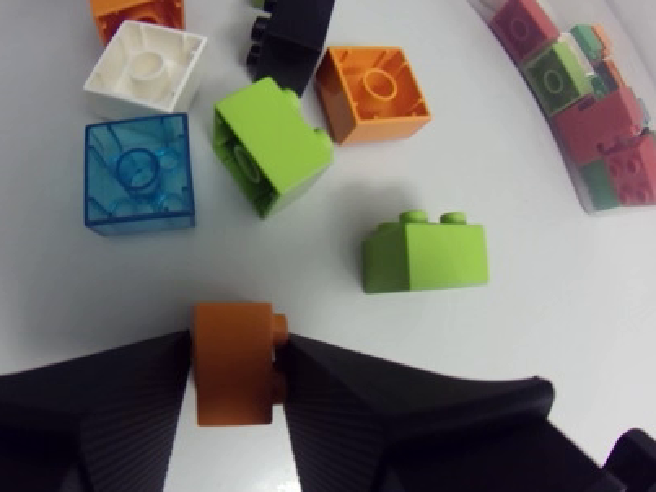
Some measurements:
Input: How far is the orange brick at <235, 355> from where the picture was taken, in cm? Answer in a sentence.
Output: The range from the camera to the orange brick at <235, 355> is 8.6 cm.
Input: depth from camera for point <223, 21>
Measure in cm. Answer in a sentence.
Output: Seen from the camera, point <223, 21> lies at a depth of 13.0 cm.
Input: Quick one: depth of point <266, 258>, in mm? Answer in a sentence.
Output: From where the picture was taken, point <266, 258> is about 121 mm away.
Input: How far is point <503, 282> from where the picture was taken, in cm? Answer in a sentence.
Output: Point <503, 282> lies at roughly 15.3 cm from the camera.
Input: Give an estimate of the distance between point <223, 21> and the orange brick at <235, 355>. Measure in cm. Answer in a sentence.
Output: From point <223, 21> to the orange brick at <235, 355> it is 13.0 cm.
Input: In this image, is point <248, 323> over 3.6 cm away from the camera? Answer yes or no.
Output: Yes.
